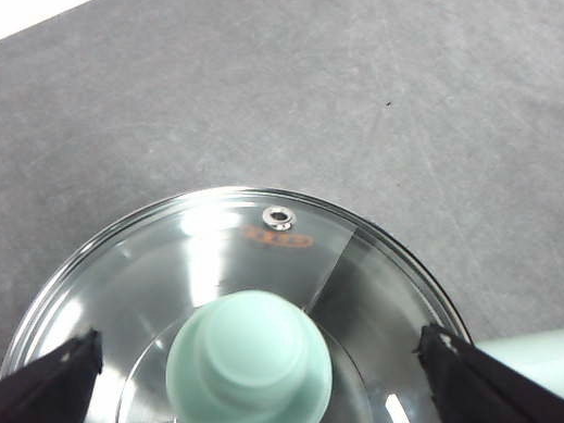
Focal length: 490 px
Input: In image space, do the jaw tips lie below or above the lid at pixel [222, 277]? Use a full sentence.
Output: The jaw tips appear below the lid at pixel [222, 277] in the image.
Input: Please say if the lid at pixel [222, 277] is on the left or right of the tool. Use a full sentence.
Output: The side of the gripper that the lid at pixel [222, 277] is on is the left.
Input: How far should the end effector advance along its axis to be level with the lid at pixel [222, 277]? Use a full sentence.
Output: To be level with the lid at pixel [222, 277], the gripper must still advance 0.078 m.
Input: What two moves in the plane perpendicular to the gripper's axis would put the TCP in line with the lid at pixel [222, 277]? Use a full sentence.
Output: In the gripper frame, pointing the fingers straight at the lid at pixel [222, 277] calls for a shift of 0.018 m left and 0.021 m down.
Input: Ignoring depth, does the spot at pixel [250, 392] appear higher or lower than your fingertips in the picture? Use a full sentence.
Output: In the picture, the spot at pixel [250, 392] appears lower than the fingertips.
